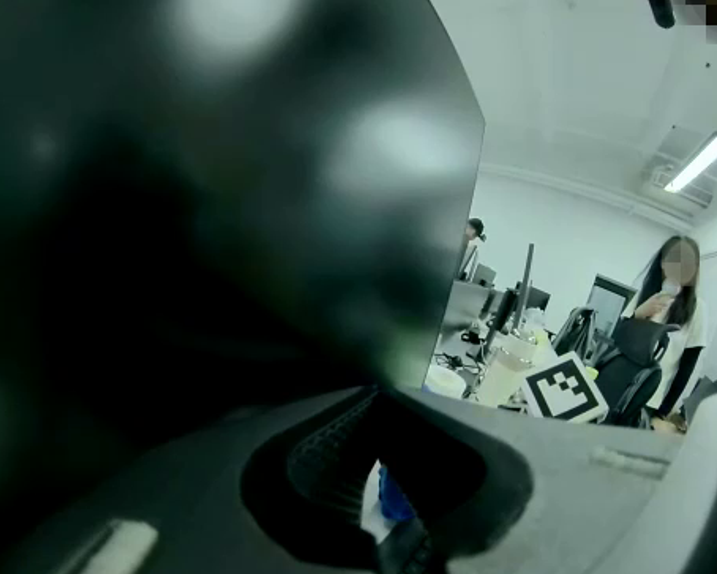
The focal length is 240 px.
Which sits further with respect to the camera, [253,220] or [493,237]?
[493,237]

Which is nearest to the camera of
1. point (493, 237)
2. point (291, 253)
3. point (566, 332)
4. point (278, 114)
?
point (278, 114)

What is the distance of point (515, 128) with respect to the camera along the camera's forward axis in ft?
8.48

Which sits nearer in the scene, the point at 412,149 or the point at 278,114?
the point at 278,114

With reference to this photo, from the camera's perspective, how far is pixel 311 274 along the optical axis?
96 millimetres

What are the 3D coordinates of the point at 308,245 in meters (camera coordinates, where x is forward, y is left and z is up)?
(0.090, 0.019, 0.016)

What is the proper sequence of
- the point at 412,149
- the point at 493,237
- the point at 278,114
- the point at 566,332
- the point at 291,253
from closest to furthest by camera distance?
the point at 278,114
the point at 291,253
the point at 412,149
the point at 566,332
the point at 493,237

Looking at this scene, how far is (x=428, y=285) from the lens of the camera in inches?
7.06

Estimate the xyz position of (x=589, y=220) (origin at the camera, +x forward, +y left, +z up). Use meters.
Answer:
(2.493, -3.333, 0.904)

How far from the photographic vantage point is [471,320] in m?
1.31

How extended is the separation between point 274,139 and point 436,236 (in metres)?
0.13

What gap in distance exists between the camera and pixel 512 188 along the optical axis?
3126 millimetres

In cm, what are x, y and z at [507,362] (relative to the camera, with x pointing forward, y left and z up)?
(48.7, -34.2, -18.2)

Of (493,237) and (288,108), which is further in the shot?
(493,237)

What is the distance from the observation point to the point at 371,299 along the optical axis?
0.13m

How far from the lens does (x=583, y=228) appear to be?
255.2cm

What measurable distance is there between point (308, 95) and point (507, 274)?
3790 millimetres

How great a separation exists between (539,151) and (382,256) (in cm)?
428.2

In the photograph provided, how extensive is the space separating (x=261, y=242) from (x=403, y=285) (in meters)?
0.10

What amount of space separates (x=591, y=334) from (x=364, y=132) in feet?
7.00

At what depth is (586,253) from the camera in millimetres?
2536

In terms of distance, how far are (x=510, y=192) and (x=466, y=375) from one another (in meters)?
3.64

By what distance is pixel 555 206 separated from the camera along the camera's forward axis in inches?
109.24
